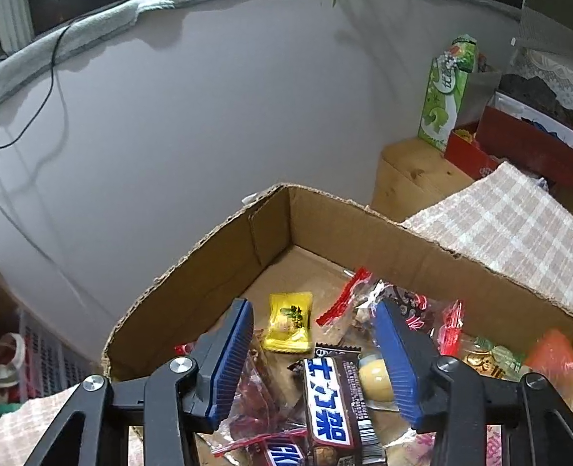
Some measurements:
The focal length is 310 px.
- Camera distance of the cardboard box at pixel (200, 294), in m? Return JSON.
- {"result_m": 0.183}
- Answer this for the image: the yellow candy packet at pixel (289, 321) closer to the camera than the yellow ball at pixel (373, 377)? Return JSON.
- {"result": false}
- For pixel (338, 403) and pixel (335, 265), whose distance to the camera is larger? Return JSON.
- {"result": "pixel (335, 265)"}
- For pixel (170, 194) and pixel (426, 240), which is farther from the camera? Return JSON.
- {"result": "pixel (170, 194)"}
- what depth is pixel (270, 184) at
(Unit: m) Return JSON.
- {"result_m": 0.661}
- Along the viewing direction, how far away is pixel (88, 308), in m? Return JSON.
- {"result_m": 0.615}
